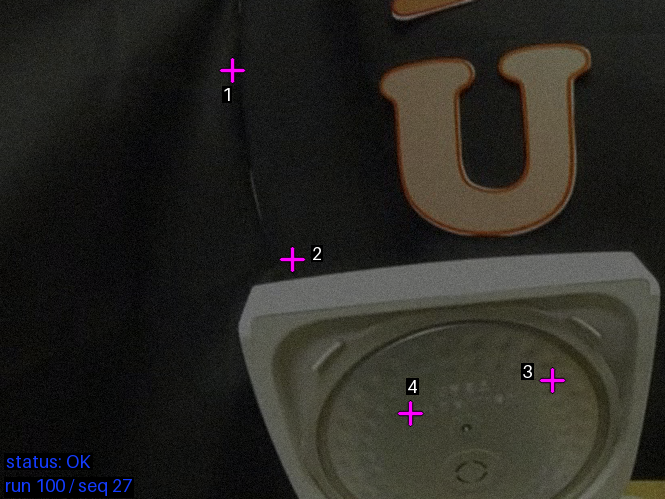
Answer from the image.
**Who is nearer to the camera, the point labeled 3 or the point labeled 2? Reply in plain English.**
The point labeled 3 is in front.

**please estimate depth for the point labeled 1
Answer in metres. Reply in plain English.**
It's 0.963 meters away.

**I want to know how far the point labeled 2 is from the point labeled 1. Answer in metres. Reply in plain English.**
Around 0.438 meters.

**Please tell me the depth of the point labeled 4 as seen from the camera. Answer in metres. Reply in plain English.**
Maybe 0.288 meters.

